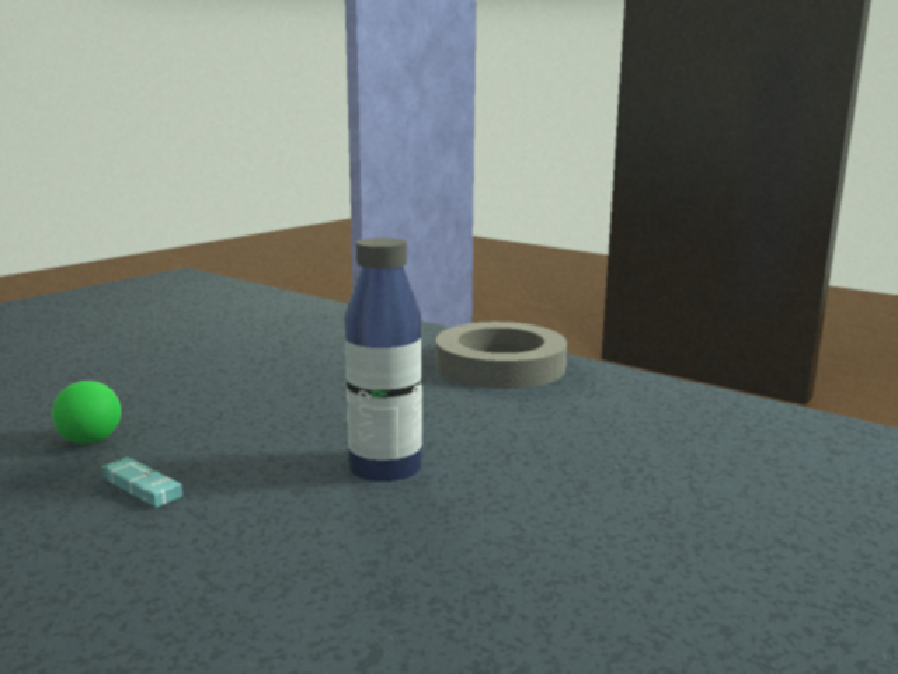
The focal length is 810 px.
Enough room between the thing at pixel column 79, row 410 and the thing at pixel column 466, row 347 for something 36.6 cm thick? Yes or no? no
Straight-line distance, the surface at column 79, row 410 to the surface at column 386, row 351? 21.5 cm
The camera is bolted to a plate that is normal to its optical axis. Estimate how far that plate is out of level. 73 degrees
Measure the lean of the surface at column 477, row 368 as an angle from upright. 0 degrees
